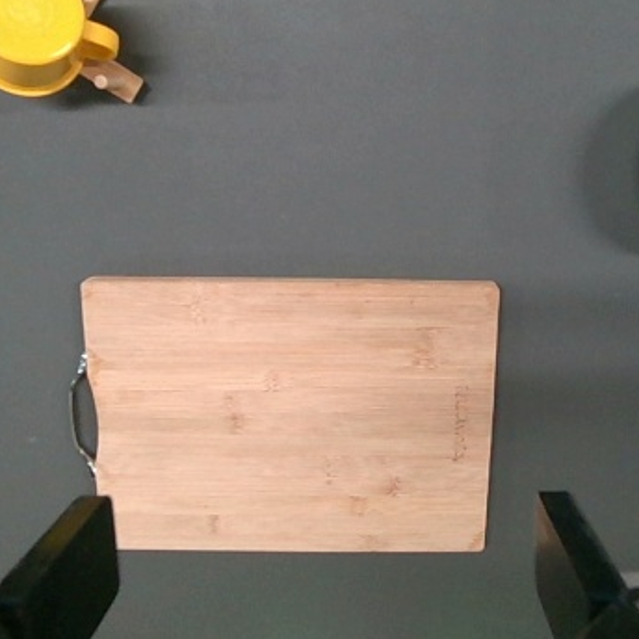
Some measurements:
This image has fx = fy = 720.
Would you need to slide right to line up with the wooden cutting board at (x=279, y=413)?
Nope
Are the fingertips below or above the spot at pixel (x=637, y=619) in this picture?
Above
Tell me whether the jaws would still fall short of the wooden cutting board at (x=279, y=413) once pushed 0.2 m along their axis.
Yep
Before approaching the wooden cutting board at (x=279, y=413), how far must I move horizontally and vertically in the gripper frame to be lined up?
0.067 m to the left, 0.094 m down
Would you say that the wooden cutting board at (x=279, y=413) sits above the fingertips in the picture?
Yep
